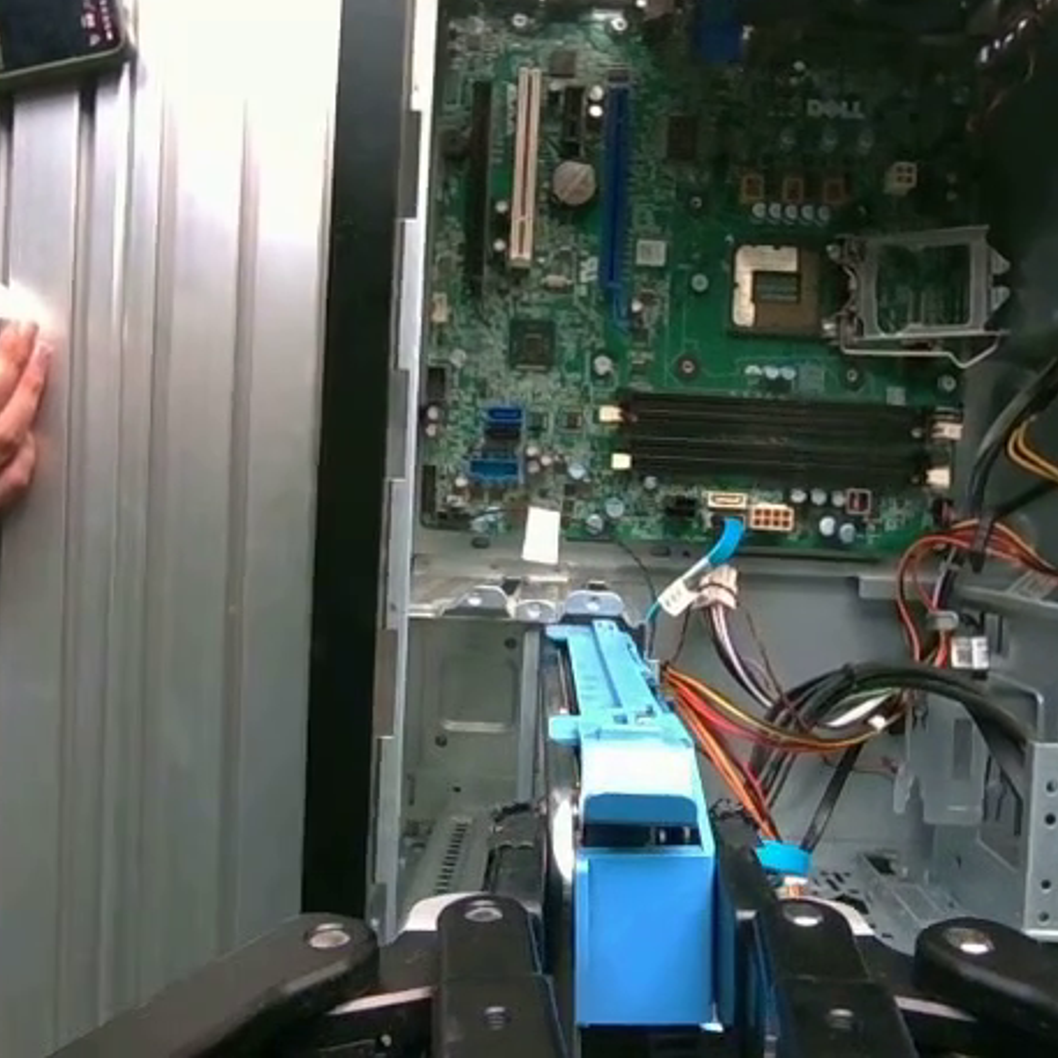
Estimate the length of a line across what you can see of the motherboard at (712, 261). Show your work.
Physical size ≈ 23.0 cm
Edge pixels: (695, 540), (726, 34)
Size in the image = √((726 - 695)² + (540 - 34)²) = 507 px
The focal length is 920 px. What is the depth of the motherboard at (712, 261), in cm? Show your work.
Depth = focal length × physical size / size in the image = 920 × 23.0 / 507 = 41.7 cm
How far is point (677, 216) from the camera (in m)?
0.417
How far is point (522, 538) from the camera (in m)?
0.421
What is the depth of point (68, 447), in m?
0.438
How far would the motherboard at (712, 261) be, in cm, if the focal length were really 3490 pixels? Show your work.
Depth = focal length × physical size / size in the image = 3490 × 23.0 / 507 = 158.3 cm
